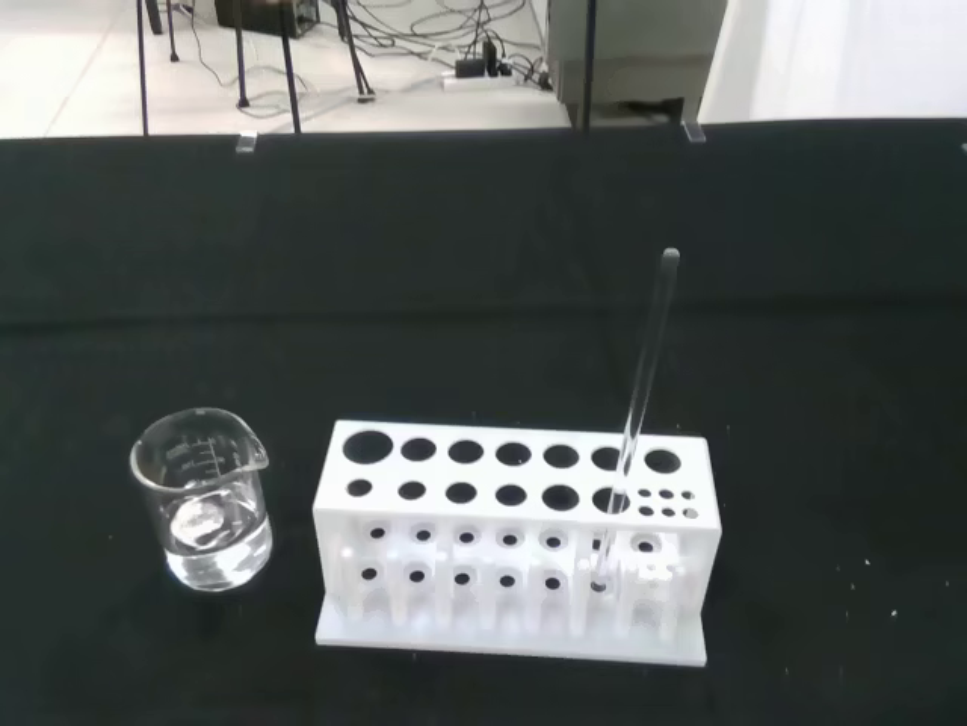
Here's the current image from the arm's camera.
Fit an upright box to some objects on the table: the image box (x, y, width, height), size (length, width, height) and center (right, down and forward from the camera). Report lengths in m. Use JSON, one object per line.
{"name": "white test tube rack", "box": [313, 420, 408, 246], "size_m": [0.226, 0.098, 0.088], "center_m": [0.019, 0.107, 0.556]}
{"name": "glass beaker", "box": [130, 408, 142, 183], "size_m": [0.068, 0.067, 0.094], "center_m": [-0.168, 0.087, 0.571]}

